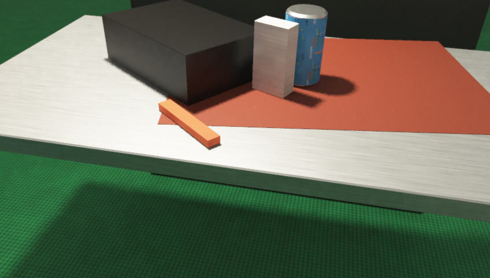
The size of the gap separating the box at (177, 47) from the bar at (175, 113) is 1.8 centimetres.
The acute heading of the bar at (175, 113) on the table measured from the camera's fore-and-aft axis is 40°.
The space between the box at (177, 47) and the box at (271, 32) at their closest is 1.3 centimetres.
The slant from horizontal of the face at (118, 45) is 90°.
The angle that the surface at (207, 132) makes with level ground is 0°.
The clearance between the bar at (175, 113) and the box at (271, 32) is 13.8 centimetres.
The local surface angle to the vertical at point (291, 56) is 0°.
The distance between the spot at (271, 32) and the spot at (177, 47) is 14.2 centimetres.
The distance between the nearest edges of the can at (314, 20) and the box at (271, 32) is 1.4 centimetres.
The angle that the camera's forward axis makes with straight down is 57°.
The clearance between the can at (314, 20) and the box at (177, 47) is 2.9 centimetres.
